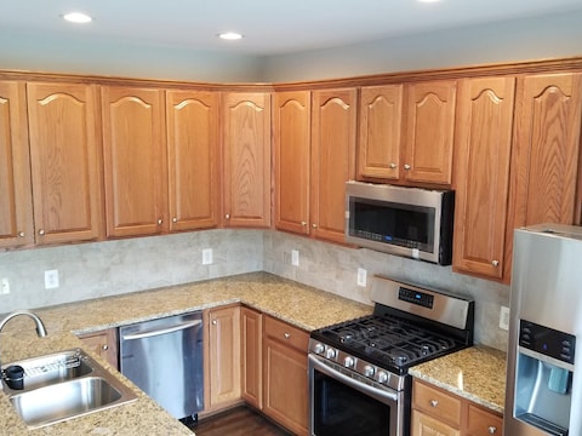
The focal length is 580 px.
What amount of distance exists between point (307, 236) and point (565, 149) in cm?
178

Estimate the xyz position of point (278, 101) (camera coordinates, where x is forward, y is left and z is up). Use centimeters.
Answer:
(386, 8, 78)

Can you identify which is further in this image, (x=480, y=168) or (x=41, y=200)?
(x=41, y=200)

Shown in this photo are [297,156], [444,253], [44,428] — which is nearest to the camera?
[44,428]

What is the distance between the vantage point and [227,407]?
4.13 metres

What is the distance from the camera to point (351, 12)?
2.67m

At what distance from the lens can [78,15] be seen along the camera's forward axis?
9.19 ft

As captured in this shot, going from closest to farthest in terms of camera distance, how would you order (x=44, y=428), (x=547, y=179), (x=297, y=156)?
1. (x=44, y=428)
2. (x=547, y=179)
3. (x=297, y=156)

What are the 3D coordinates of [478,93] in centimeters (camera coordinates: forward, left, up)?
(266, -87, 58)

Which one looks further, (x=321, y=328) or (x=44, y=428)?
(x=321, y=328)

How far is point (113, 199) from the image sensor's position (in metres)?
3.55

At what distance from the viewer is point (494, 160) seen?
2624 millimetres

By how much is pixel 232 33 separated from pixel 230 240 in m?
1.74

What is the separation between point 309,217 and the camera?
3.71m

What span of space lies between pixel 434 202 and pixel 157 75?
85.6 inches

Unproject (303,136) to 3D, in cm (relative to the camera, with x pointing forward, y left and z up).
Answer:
(367, -8, 52)

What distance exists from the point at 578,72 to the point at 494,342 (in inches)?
57.3

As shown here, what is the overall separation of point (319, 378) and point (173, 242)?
1.57 metres

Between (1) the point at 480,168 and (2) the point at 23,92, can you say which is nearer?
(1) the point at 480,168

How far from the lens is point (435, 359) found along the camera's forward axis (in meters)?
2.86

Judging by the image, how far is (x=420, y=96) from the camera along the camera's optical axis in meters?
2.93

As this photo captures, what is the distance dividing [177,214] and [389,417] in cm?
187

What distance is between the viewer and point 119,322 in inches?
136
